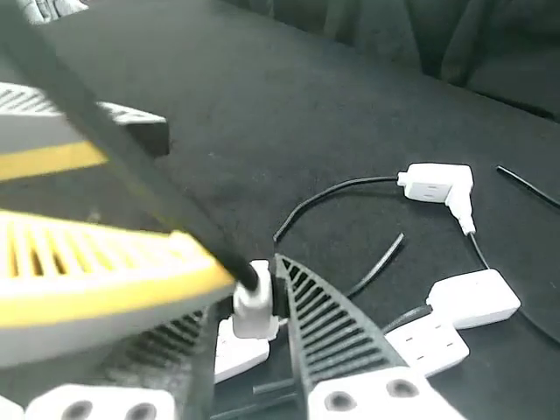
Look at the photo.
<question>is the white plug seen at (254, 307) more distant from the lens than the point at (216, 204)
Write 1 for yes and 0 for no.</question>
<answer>0</answer>
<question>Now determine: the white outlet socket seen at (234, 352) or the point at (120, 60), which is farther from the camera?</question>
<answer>point at (120, 60)</answer>
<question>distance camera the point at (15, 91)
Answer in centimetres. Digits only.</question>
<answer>11.8</answer>
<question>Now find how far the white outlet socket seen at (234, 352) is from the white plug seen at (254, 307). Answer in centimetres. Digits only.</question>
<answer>15.1</answer>
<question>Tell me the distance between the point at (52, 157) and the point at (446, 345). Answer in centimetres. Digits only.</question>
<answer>22.8</answer>
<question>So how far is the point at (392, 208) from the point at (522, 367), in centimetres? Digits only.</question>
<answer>14.2</answer>
